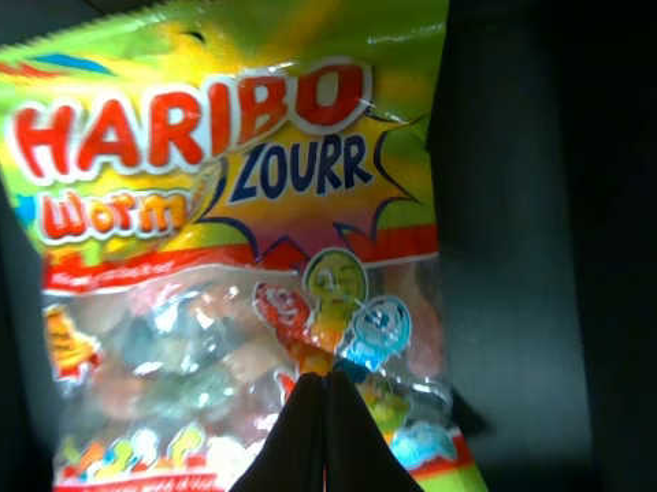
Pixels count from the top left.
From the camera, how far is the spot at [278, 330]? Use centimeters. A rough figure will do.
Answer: 12 centimeters
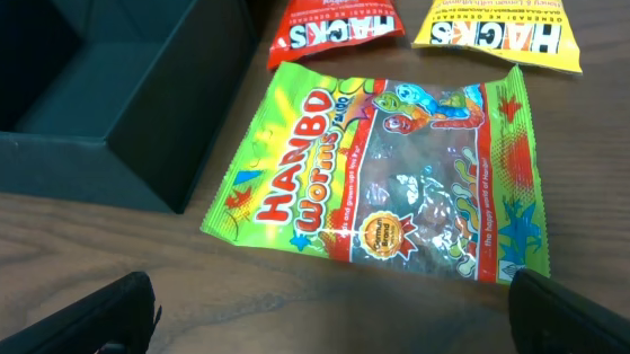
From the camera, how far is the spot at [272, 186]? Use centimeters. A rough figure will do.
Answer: 23 centimeters
